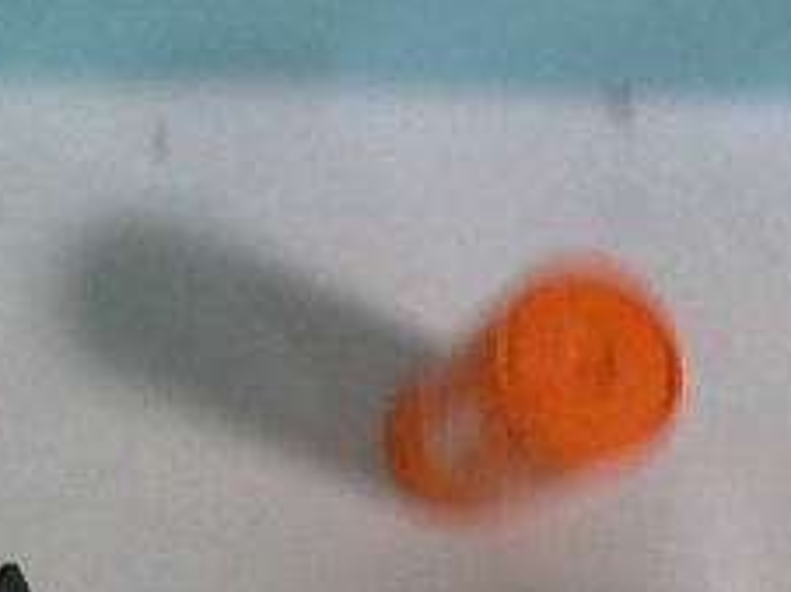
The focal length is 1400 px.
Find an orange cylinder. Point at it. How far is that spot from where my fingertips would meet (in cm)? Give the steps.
Where the fingertips would meet: at (573, 588), depth ≈ 10.2 cm
Orange cylinder: at (565, 380), depth ≈ 26.2 cm
Ahead = object depth - fingertip depth = 26.2 - 10.2 = 16.0 cm
Right of the fingertips ≈ 1.3 cm
Down from the fingertips ≈ -0.5 cm
Total distance = √(ahead² + right² + down²) = √(16.0² + 1.3² + (-0.5)²) = 16.1 cm
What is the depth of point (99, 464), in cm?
32.3
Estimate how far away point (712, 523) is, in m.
0.370
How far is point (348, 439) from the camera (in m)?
0.343
